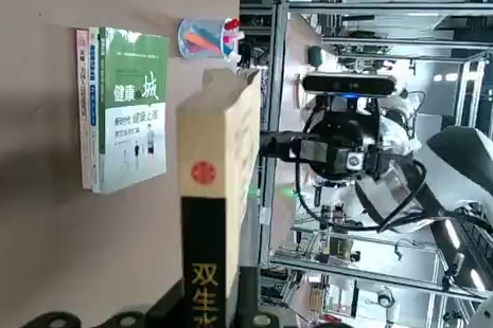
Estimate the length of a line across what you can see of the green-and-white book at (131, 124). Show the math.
True size: about 23.6 cm
Endpoints: (131, 184), (133, 32)
Size in the image = sqrt((133 - 131)^2 + (184 - 32)^2) = 152 px
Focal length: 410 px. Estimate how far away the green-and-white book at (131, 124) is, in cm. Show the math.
Distance = focal length * true size / size in the image = 410 * 23.6 / 152 = 63.7 cm
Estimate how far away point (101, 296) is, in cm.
68.2
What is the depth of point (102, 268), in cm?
67.7
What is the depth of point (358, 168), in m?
0.456
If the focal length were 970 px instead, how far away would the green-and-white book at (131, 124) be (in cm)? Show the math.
Distance = focal length * true size / size in the image = 970 * 23.6 / 152 = 150.6 cm
